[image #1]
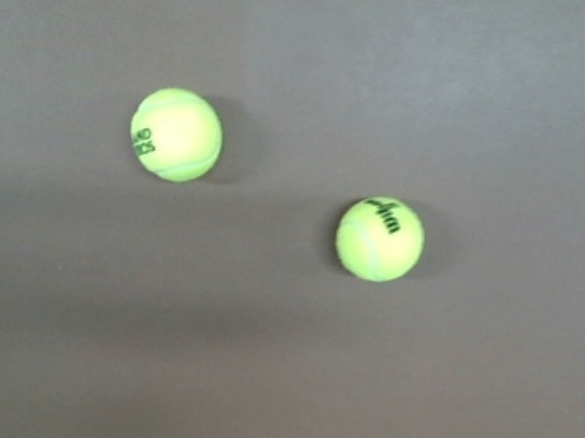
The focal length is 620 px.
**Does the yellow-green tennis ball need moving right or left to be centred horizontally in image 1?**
right

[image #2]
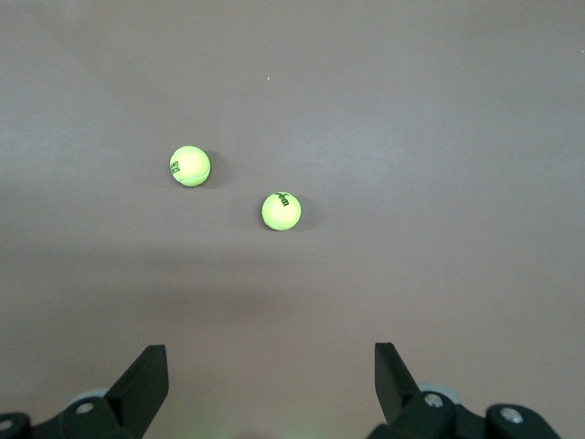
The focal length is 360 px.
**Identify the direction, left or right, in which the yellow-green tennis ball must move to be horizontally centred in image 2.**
right

